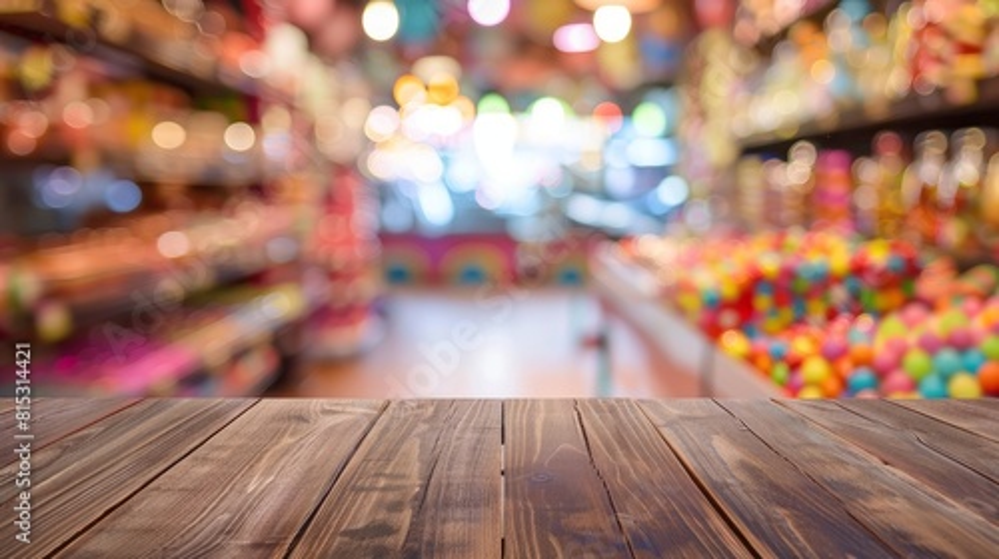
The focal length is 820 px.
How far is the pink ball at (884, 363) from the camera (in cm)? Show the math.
Opposite edges: (872, 361), (900, 361)
Real size ≈ 7.3 cm
Size in the image = 900 − 872 = 28 px
Distance from the camera = focal length × real size / size in the image = 820 × 7.3 / 28 = 213.8 cm
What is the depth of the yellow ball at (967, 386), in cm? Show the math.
Opposite edges: (947, 388), (982, 388)
Real size ≈ 8.0 cm
Size in the image = 982 − 947 = 35 px
Distance from the camera = focal length × real size / size in the image = 820 × 8.0 / 35 = 187.4 cm
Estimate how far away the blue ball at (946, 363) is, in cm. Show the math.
Opposite edges: (934, 369), (961, 356)
Real size ≈ 7.4 cm
Size in the image = √((961 − 934)² + (369 − 356)²) = 30 px
Distance from the camera = focal length × real size / size in the image = 820 × 7.4 / 30 = 202.3 cm
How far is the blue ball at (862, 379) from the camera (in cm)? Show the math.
Opposite edges: (846, 381), (877, 381)
Real size ≈ 8.3 cm
Size in the image = 877 − 846 = 31 px
Distance from the camera = focal length × real size / size in the image = 820 × 8.3 / 31 = 219.5 cm
